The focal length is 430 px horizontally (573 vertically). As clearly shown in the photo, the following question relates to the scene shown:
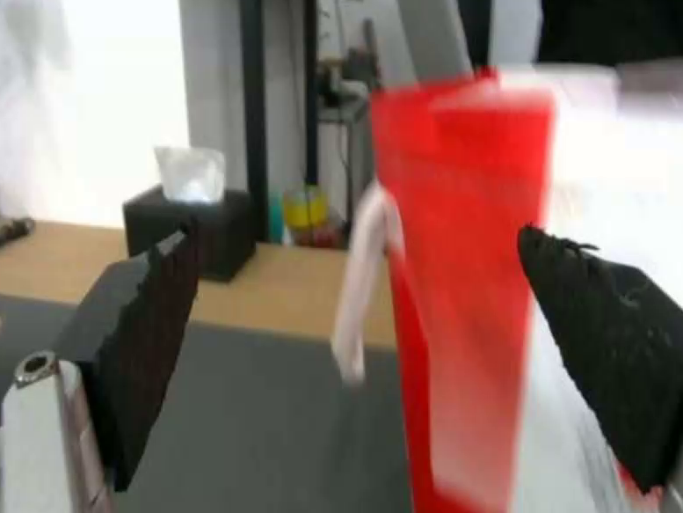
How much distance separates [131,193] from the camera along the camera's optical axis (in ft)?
2.977

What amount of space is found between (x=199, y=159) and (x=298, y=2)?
745 millimetres

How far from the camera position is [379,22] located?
2629mm

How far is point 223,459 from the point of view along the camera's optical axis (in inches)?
17.54

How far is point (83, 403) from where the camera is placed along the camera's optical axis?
79 mm

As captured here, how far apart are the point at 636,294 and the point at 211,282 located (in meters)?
0.704

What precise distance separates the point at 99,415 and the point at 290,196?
1.050 meters

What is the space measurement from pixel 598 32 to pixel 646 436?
0.921m

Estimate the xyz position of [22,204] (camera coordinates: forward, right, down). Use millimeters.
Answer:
(983, -756, -92)

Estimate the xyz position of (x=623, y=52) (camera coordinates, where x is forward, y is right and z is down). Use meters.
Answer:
(0.808, 0.534, -0.290)

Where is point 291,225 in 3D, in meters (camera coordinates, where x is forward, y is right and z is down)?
(1.105, -0.131, -0.061)

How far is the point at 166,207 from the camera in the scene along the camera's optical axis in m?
0.737

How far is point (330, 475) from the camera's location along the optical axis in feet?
1.417

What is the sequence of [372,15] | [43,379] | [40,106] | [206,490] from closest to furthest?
[43,379] < [206,490] < [40,106] < [372,15]

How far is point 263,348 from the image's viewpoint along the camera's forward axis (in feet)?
1.937

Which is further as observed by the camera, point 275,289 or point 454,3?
point 454,3

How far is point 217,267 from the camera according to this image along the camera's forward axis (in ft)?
2.374

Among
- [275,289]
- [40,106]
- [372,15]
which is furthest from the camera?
[372,15]

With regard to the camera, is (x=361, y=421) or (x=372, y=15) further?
(x=372, y=15)

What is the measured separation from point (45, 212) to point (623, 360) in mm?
1164

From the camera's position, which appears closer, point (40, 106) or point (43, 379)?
point (43, 379)

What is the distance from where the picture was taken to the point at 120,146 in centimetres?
88.4

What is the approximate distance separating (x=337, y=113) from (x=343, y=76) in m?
0.470
